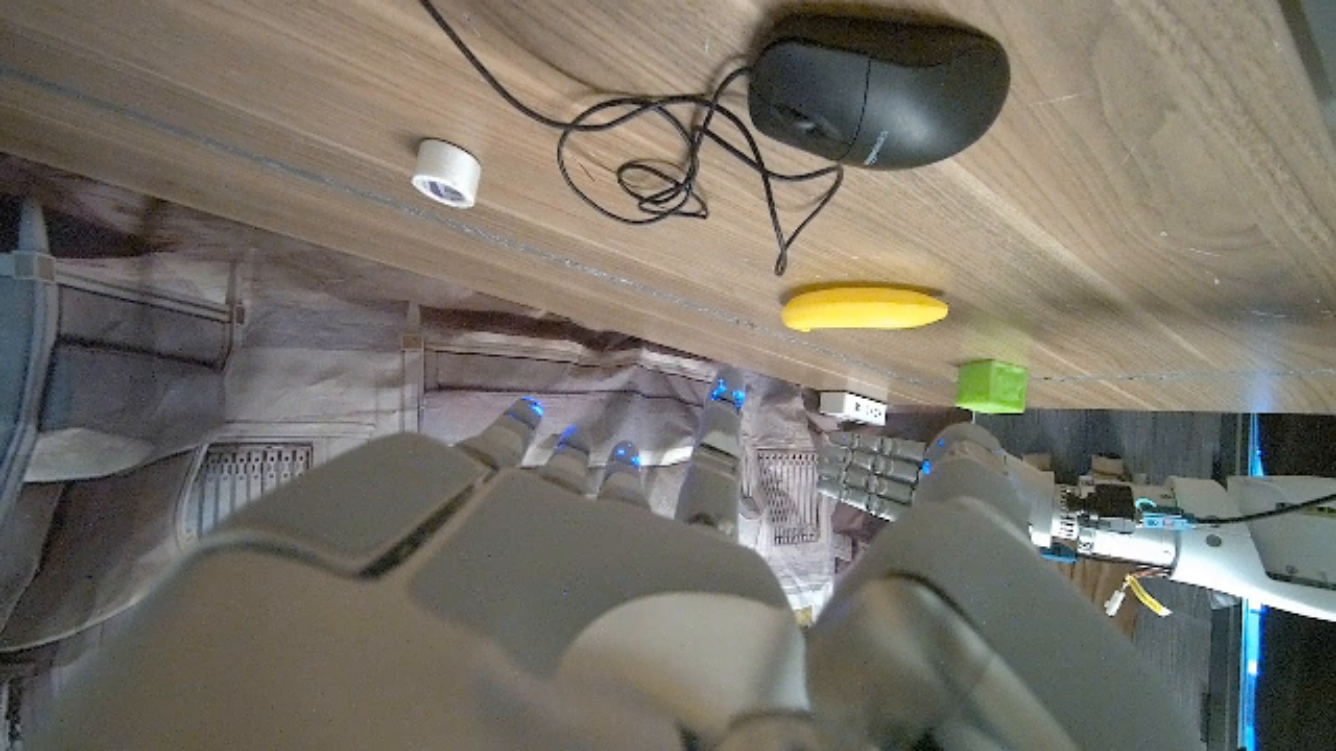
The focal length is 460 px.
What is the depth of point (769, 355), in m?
0.809
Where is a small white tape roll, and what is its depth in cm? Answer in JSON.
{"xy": [439, 172], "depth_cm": 31.4}
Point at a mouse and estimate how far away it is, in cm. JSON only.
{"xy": [877, 94], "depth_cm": 18.2}
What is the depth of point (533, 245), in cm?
48.1
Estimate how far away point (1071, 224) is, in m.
0.285
